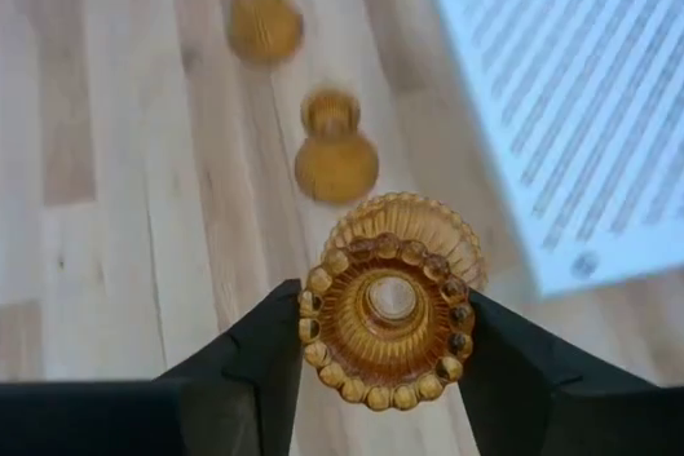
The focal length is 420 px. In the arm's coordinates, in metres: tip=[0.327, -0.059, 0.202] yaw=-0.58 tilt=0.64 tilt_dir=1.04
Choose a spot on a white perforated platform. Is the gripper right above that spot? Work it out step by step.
White perforated platform: pixel (608, 75)
Spot straight below the gripper: (376, 299)
Offset right in the image ~ 0.122 m
Offset up in the image ~ 0.118 m
Image right, in the arm's axes = (cos(yaw), sin(yaw)) = (cos(-0.58), sin(-0.58)) = (0.836, -0.548)
Image up, in the arm's axes = (-sin(yaw), cos(yaw)) = (0.548, 0.836)
Move = offset right * image right + offset up * image up = 0.122 * (0.836, -0.548) + 0.118 * (0.548, 0.836) = (0.167, 0.032) m
New position = tip + move = (0.327, -0.059) + (0.167, 0.032) = (0.494, -0.027) m
Distance to move = sqrt(0.167**2 + 0.032**2) = 0.170 m
Lined up (within 0.02 m)? 0.170 >= 0.02, so no
